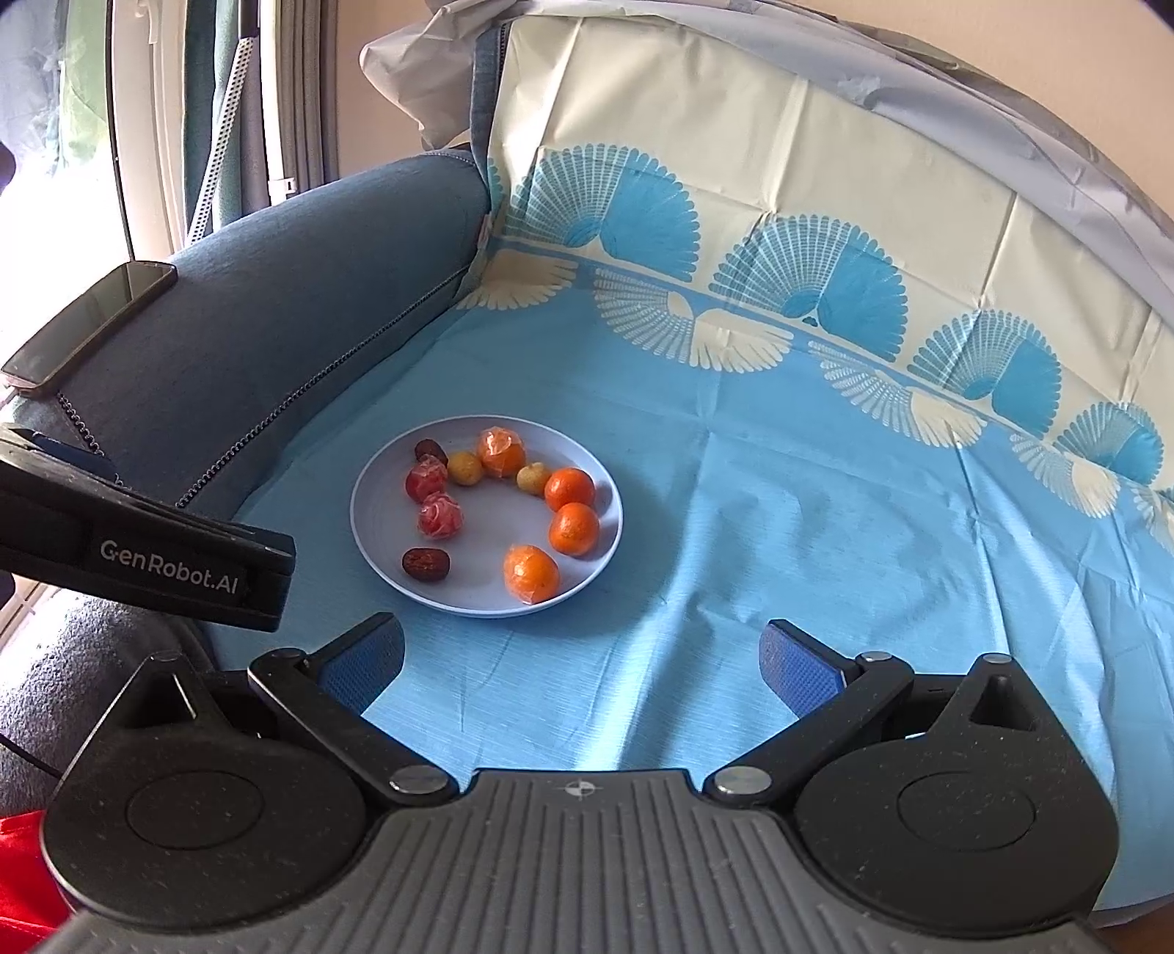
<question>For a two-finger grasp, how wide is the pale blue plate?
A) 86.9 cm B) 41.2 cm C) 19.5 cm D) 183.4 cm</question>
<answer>C</answer>
